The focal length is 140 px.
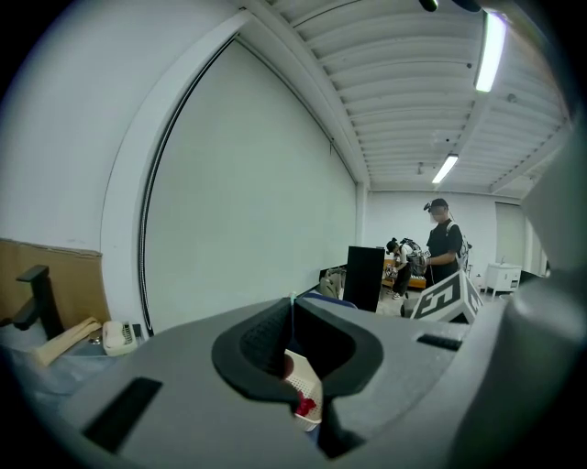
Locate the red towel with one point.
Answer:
[304,401]

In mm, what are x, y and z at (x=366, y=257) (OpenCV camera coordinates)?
(832, 300, 1441)

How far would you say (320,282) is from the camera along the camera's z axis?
5.864 ft

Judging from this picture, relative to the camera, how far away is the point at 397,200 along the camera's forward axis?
3.574 meters

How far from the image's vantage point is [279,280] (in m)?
1.103

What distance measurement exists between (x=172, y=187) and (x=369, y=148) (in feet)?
10.682

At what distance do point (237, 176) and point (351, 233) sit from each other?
2.872 m

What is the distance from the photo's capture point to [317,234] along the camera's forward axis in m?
1.630

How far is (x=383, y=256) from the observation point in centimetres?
133.0

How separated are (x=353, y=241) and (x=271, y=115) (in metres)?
3.122

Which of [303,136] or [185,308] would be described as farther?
[303,136]

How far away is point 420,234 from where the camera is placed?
10.458 ft

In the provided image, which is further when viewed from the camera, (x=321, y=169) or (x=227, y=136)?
(x=321, y=169)

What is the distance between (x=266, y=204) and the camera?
94.9 centimetres

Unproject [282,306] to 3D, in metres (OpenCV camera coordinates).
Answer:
(-0.008, 0.054, 0.092)

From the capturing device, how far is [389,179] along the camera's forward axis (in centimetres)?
344.5

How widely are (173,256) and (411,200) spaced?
5143mm

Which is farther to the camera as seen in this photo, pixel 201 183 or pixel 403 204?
pixel 403 204
